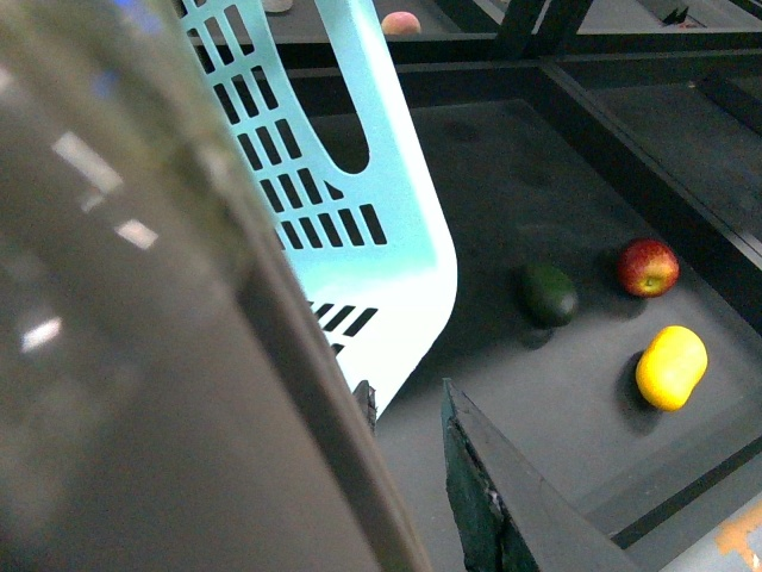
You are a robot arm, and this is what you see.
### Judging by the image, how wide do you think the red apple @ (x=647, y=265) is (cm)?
7.7 centimetres

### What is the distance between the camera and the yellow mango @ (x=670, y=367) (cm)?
54.0 centimetres

